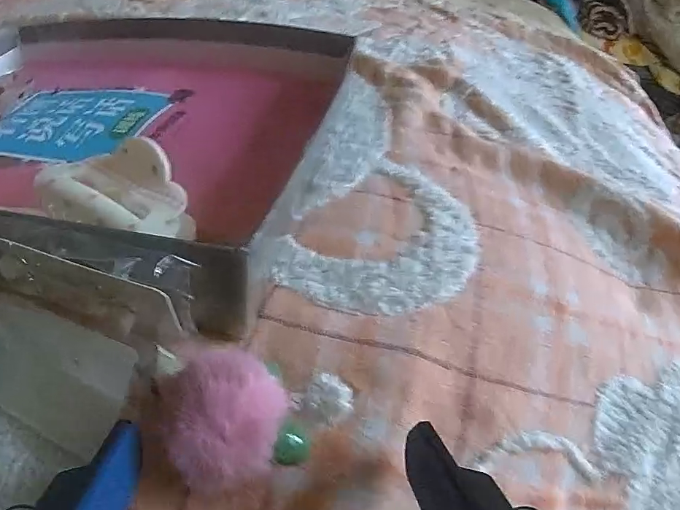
1. Looking at the picture, what's the actual width of the pink pompom in inches? Reply in plain English.
Around 1.2 inches, I'd say.
2. How far from the camera would you say the pink pompom is in inches? Reply in plain English.
It's about 4.3 inches away.
